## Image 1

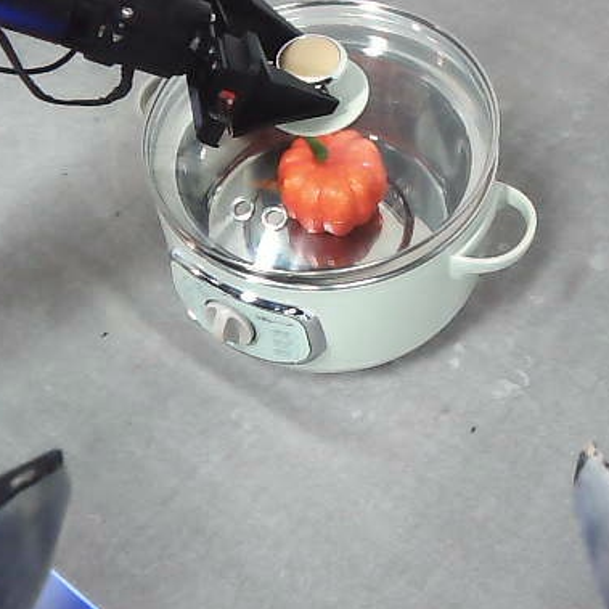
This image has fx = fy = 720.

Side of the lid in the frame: right.
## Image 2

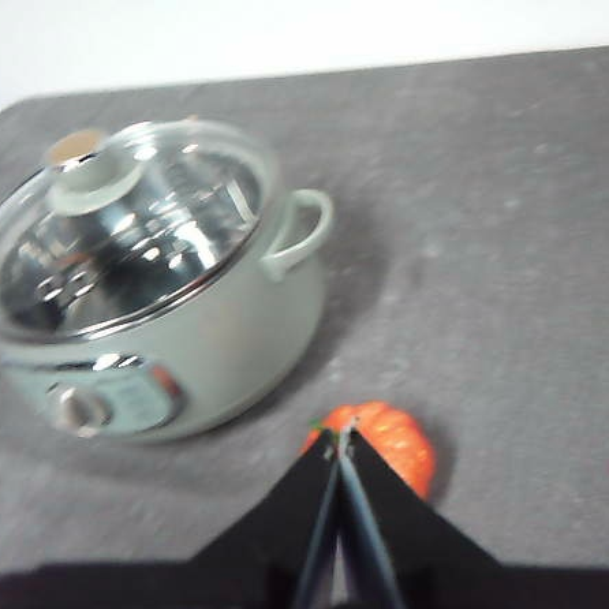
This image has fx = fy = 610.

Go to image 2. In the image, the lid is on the left.
